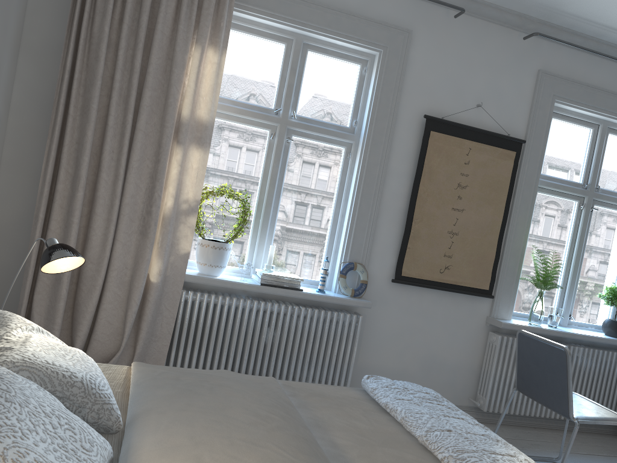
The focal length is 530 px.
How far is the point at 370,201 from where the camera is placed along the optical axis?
11.5 ft

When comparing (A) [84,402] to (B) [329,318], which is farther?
(B) [329,318]

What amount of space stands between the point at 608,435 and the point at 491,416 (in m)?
1.02

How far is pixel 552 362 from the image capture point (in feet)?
9.20

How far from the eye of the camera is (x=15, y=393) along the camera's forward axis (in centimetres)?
104

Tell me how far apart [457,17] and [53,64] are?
248cm

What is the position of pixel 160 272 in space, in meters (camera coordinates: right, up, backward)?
(-0.82, -0.17, -2.98)

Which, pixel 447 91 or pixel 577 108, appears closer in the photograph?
pixel 447 91

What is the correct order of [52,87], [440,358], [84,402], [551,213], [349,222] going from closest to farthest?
[84,402] → [52,87] → [349,222] → [440,358] → [551,213]

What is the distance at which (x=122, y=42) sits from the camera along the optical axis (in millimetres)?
2852

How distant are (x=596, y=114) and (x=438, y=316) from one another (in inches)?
75.0

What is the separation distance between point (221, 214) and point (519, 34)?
95.0 inches

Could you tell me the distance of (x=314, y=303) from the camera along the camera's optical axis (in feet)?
11.5

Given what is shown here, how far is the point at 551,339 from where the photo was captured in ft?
13.1

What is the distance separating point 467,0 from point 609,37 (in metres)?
1.07

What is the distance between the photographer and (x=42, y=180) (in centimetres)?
278

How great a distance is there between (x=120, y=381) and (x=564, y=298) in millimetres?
3461

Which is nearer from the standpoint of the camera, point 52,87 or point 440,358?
point 52,87

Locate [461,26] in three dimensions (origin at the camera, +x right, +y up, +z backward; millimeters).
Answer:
(1033, 1449, -3600)

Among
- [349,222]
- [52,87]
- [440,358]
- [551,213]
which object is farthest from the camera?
[551,213]

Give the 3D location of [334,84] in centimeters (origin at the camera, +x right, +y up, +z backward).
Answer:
(17, 104, -354)

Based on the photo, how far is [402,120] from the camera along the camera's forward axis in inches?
140

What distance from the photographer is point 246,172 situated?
344 centimetres
